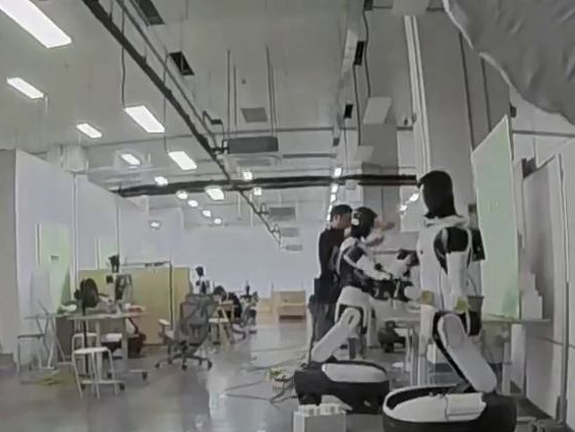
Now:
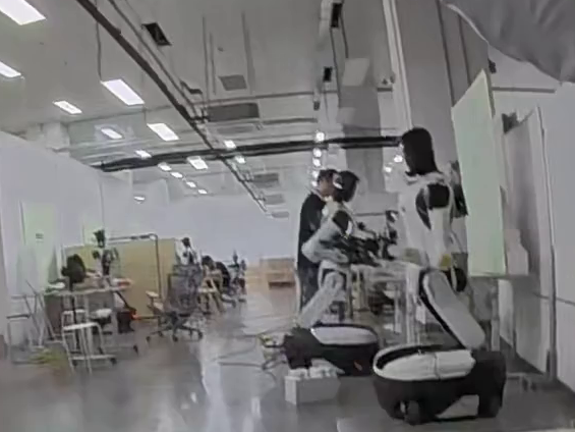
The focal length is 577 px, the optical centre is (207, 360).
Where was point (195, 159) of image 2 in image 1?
[213, 189]
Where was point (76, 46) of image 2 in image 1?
[101, 71]
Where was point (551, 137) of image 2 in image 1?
[569, 182]
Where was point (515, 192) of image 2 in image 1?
[532, 236]
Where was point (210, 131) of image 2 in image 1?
[229, 162]
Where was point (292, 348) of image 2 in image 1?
[302, 384]
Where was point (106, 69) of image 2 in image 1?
[129, 95]
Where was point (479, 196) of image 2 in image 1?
[496, 239]
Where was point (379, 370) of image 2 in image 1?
[389, 410]
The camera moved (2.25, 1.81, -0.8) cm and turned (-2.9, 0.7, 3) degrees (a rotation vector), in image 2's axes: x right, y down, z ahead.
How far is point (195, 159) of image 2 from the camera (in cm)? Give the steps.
Same point in image 1: (213, 189)
Lens distortion: too large to triangulate
Depth: about 785.7 cm
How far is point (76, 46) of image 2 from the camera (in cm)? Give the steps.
Same point in image 1: (101, 71)
Lens distortion: too large to triangulate
Depth: about 739.1 cm
